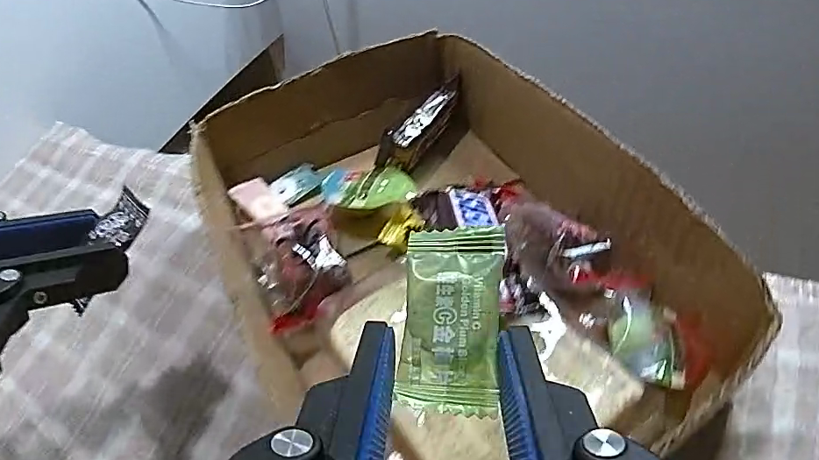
- If the robot picked up the cardboard box at column 326, row 118, which way would it have to carry it in the image to reach the green candy packet at column 447, row 371, down or up?
- down
- Seen from the camera, does the cardboard box at column 326, row 118 appear closer or farther than the green candy packet at column 447, row 371?
- farther
- Measured against the plaid cloth at column 145, row 360, does the cardboard box at column 326, row 118 sit left or right in the frame?
- right
- The plaid cloth at column 145, row 360 stays put; to reach it, must the green candy packet at column 447, row 371 move farther from the camera or closer to it?
- farther
- quick one: does the plaid cloth at column 145, row 360 move right or left to get to the green candy packet at column 447, row 371?
- right
- Suppose the fingers open to 0.043 m. Is the green candy packet at column 447, row 371 too wide to slip between them? Reply YES or NO.
- NO
- With the cardboard box at column 326, row 118 as the fixed target, is the plaid cloth at column 145, row 360 moved down or up in the image?
- up
